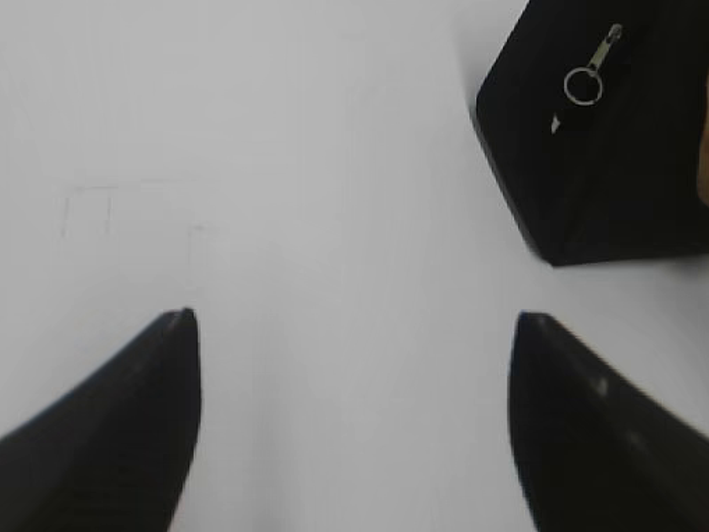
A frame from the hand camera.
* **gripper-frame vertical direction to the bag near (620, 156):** down
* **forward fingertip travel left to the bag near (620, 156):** 23.6cm
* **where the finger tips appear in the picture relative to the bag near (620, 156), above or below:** below
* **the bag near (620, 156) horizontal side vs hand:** right
